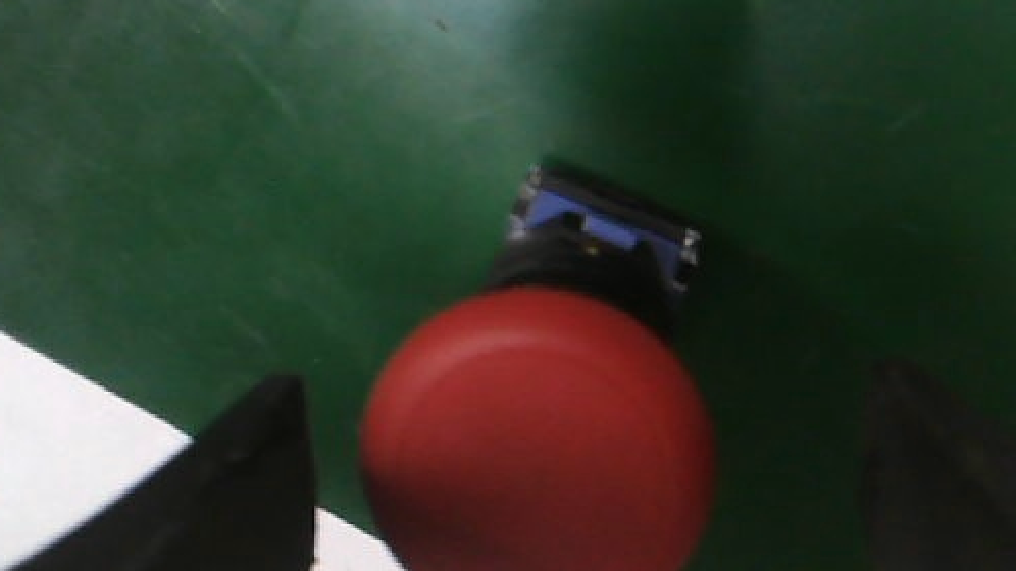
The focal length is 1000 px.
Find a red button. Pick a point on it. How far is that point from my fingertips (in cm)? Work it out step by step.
Where the fingertips would meet: pixel (611, 447), depth ≈ 11.7 cm
Red button: pixel (539, 439), depth ≈ 10.4 cm
Ahead = object depth - fingertip depth = 10.4 - 11.7 = -1.3 cm
Right of the fingertips ≈ -0.8 cm
Down from the fingertips ≈ -0.4 cm
Distance = √(ahead² + right² + down²) = √((-1.3)² + (-0.8)² + (-0.4)²) = 1.6 cm
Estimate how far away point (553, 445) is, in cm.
10.4
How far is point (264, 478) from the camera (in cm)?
9.9
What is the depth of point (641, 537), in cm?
10.4
